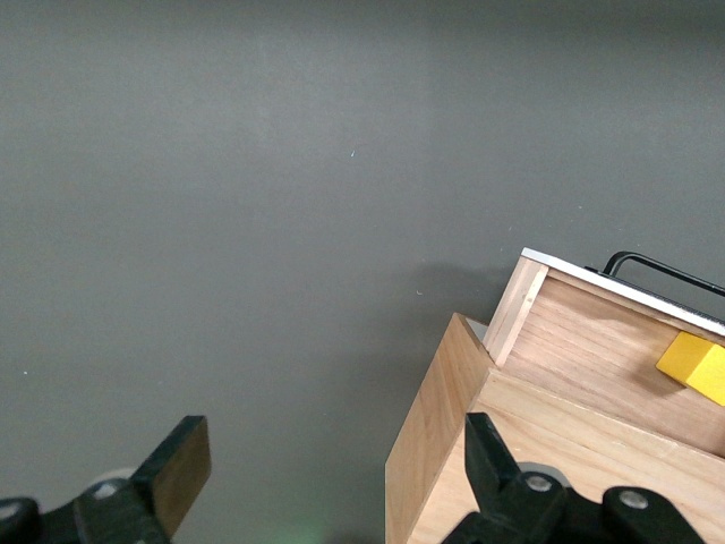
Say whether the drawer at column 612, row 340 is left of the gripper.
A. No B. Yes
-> A
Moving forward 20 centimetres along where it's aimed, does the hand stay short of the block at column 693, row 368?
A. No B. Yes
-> B
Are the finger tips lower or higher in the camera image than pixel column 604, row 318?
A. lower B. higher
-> A
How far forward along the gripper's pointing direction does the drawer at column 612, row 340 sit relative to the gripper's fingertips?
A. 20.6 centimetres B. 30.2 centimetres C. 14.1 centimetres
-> B
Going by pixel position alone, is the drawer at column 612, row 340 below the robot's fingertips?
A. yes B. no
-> B
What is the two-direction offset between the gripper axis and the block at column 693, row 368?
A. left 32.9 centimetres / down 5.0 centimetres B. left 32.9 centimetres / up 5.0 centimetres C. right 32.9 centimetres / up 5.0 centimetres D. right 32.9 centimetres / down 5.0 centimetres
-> D
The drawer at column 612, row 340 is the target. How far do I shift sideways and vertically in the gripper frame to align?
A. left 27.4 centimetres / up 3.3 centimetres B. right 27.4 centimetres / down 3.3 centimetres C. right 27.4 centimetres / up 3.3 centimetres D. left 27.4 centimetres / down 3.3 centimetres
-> B
